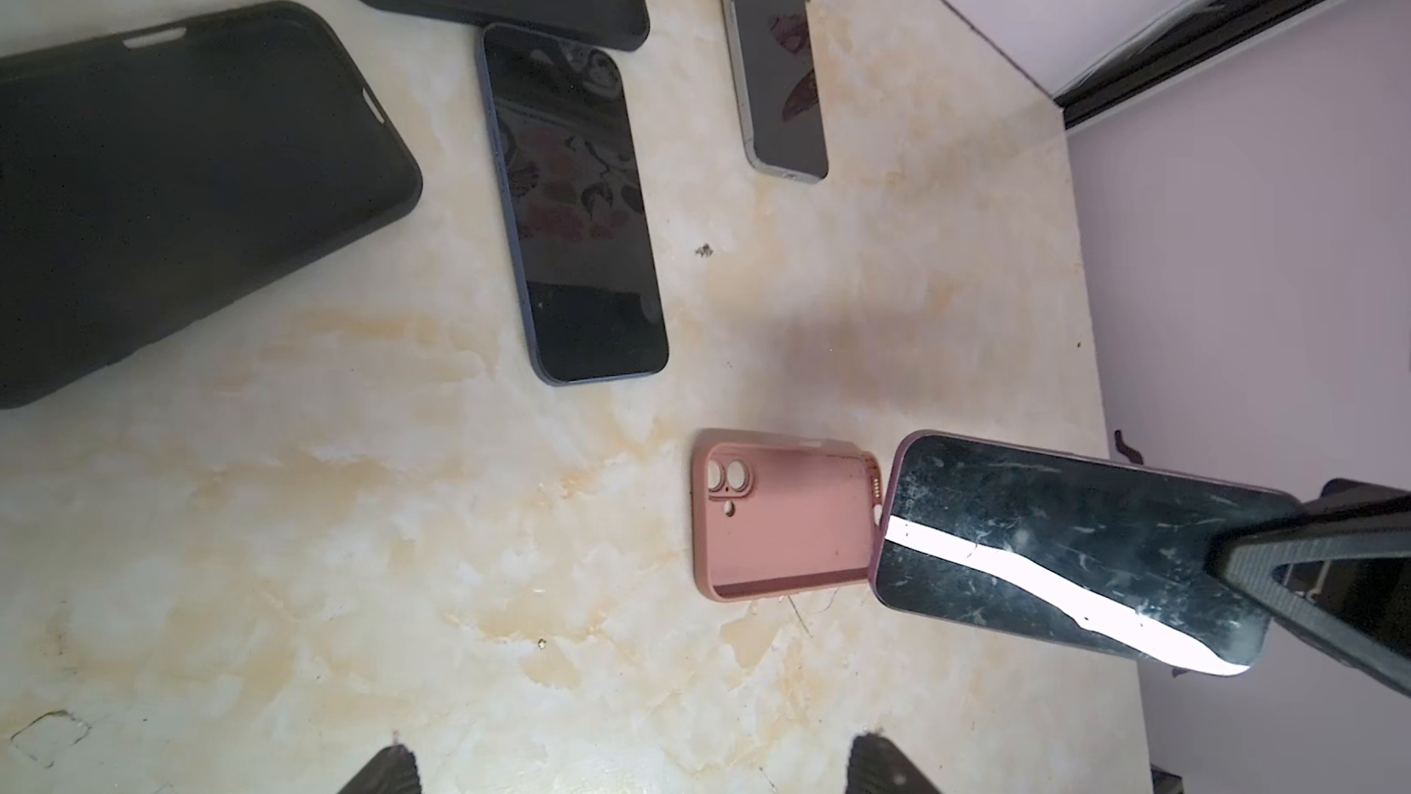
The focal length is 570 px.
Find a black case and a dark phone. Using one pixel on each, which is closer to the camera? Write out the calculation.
Black case: pixel (192, 160), depth ≈ 18.1 cm
Dark phone: pixel (1124, 529), depth ≈ 22.2 cm
Comparison: 18.1 < 22.2
Closer: black case
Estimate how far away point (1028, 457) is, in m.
0.222
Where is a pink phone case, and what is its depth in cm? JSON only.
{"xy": [783, 497], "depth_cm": 32.0}
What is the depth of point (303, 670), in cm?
18.5
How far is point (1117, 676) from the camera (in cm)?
55.4
